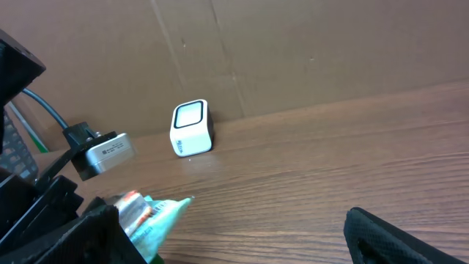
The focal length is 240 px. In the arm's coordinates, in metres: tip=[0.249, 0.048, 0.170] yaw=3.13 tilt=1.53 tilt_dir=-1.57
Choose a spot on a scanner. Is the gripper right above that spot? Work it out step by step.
Scanner: pixel (192, 127)
Spot straight below the gripper: below the picture
Offset right in the picture ≈ -0.131 m
Offset up in the picture ≈ 0.403 m
Picture right, in the arm's axes = (cos(yaw), sin(yaw)) = (cos(3.13), sin(3.13)) = (-1.000, 0.012)
Picture up, in the arm's axes = (-sin(yaw), cos(yaw)) = (-0.012, -1.000)
Move = offset right · picture right + offset up · picture up = -0.131 · (-1.000, 0.012) + 0.403 · (-0.012, -1.000) = (0.126, -0.405) m
Target = tip + move = (0.249, 0.048) + (0.126, -0.405) = (0.375, -0.357) m
Distance to move = √(0.126² + (-0.405)²) = 0.424 m
Lined up (within 0.02 m)? 0.424 ≥ 0.02, so no
